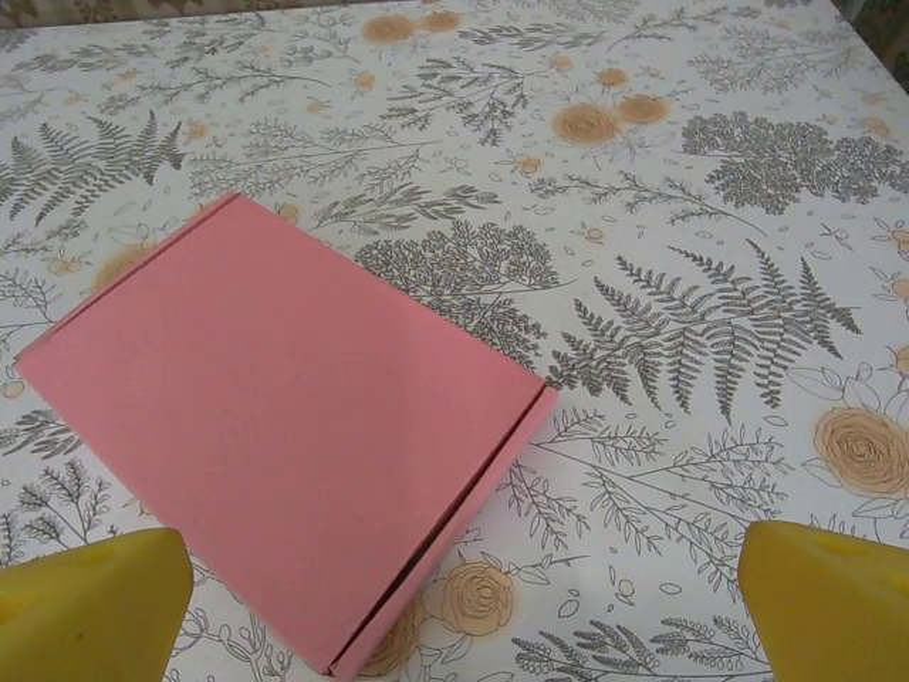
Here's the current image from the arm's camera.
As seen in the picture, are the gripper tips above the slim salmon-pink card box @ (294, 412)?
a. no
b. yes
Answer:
a
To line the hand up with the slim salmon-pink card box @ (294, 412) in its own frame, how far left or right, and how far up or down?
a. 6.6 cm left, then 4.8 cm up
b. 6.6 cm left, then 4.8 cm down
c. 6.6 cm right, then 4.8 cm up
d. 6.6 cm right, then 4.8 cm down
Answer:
b
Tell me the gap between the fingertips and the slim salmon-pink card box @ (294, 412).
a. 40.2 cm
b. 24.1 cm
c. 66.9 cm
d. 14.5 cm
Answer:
d
